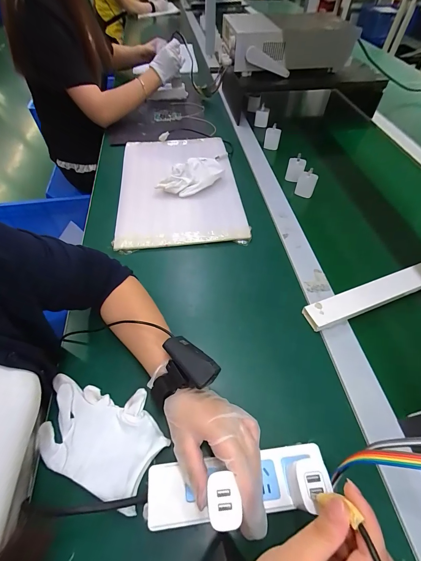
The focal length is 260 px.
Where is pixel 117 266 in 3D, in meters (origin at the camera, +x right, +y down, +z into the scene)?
(-0.144, -0.022, 0.406)

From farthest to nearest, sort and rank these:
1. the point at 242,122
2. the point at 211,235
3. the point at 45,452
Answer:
the point at 242,122
the point at 211,235
the point at 45,452

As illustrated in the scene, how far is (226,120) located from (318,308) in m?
0.718

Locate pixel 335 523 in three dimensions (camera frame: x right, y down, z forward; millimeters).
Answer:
(89, 173, 188)

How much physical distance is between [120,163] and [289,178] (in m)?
0.442

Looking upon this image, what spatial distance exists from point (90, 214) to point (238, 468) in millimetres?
600

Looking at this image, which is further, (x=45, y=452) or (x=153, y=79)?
(x=153, y=79)

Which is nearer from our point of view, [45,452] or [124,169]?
[45,452]

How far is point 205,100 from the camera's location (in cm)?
91.8

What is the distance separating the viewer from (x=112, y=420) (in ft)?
1.102

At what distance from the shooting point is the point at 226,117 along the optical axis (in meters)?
0.854

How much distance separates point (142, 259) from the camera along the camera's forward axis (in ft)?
1.702

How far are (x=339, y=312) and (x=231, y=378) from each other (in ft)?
0.741

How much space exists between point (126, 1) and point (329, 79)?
1.672m

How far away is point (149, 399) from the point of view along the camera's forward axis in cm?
35.5

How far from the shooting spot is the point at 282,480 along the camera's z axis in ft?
0.921

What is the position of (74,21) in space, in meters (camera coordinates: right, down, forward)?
(-0.354, -0.673, 0.679)

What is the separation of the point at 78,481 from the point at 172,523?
11.9 cm

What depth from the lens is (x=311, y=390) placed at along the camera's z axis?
0.433m

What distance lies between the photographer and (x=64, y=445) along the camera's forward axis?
1.051 ft

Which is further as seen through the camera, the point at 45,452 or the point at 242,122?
the point at 242,122

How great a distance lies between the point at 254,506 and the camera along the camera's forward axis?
0.232 metres

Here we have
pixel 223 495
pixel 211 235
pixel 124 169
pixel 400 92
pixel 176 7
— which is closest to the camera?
pixel 223 495
